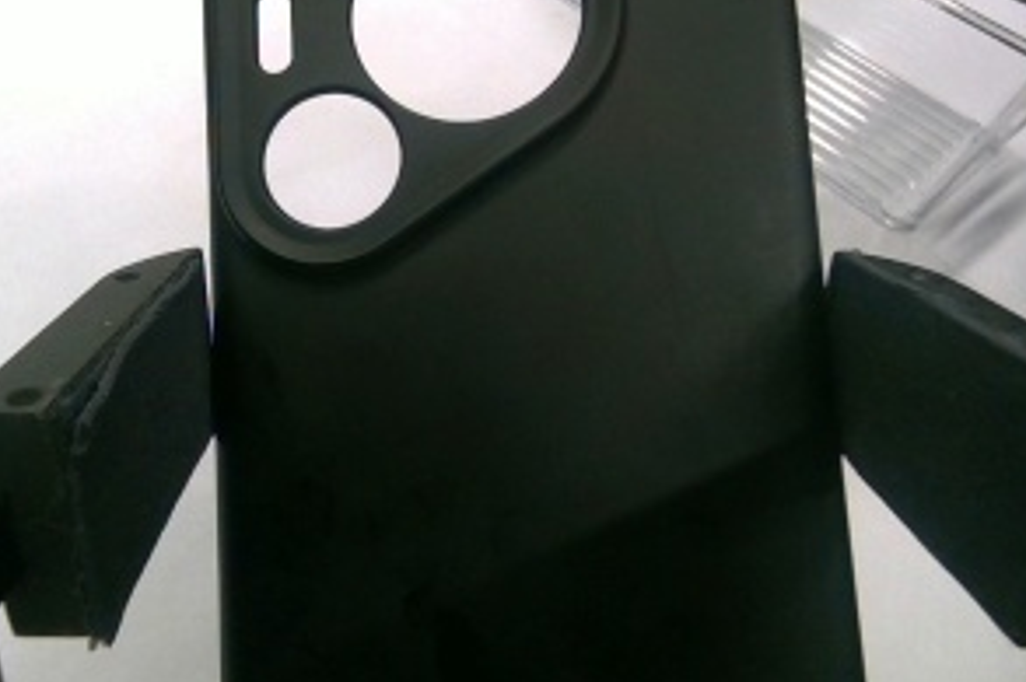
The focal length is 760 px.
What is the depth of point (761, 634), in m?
0.077
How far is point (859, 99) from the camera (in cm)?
30.7
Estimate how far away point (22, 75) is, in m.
0.254
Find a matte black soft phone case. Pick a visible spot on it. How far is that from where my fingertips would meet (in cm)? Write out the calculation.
Where the fingertips would meet: pixel (503, 327), depth ≈ 11.2 cm
Matte black soft phone case: pixel (534, 512), depth ≈ 8.0 cm
Ahead = object depth − fingertip depth = 8.0 − 11.2 = -3.2 cm
Right of the fingertips ≈ 0.0 cm
Down from the fingertips ≈ 1.8 cm
Total distance = √(ahead² + right² + down²) = √((-3.2)² + 0.0² + 1.8²) = 3.7 cm
